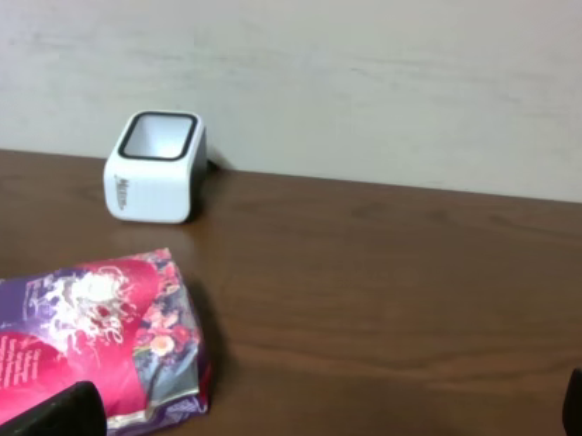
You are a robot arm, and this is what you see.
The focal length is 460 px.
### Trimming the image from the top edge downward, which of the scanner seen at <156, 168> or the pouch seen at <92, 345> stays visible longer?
the pouch

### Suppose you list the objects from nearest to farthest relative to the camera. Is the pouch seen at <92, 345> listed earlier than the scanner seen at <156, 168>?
yes

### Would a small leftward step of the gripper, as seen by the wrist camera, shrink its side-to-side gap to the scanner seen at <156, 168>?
yes

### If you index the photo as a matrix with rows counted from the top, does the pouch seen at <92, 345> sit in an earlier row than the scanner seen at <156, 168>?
no

